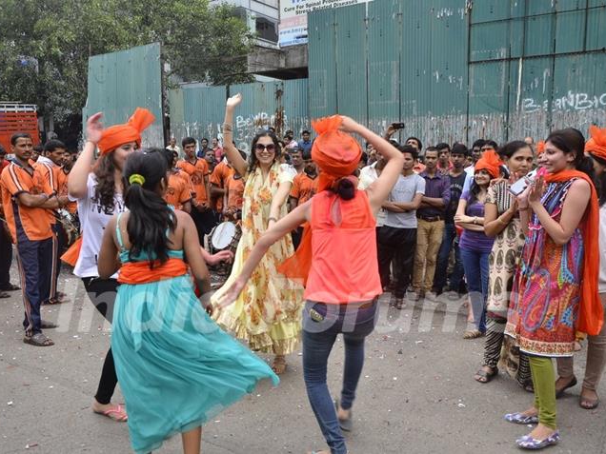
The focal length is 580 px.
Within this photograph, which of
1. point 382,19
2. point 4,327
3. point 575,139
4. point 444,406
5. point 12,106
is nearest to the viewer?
point 575,139

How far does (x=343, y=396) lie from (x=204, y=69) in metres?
20.6

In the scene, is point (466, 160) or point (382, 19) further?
point (382, 19)

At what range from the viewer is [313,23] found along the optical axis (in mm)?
13510

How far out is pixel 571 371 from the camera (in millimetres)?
4347

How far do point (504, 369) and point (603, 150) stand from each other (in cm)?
190

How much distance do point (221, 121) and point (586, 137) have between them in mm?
9485

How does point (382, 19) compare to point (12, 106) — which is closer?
point (382, 19)

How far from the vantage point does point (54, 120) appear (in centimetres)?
2250

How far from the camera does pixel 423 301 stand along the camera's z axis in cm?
709

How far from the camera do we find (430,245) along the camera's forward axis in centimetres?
726

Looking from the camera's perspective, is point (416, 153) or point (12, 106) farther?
point (12, 106)

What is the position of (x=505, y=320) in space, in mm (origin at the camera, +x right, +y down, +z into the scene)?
(1597, 737, 4631)

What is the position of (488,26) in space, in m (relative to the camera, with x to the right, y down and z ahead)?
(3.56, -3.86, 11.27)

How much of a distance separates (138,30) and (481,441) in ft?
66.1

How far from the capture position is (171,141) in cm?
1487

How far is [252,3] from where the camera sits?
35496mm

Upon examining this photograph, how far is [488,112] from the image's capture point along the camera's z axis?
11405 millimetres

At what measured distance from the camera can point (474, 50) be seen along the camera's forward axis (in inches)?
451

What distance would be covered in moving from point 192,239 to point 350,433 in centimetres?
173

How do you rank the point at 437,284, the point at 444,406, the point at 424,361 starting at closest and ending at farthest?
the point at 444,406
the point at 424,361
the point at 437,284

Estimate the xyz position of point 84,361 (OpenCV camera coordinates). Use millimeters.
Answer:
(-1976, 1214, 5207)

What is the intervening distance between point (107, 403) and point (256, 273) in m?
1.51
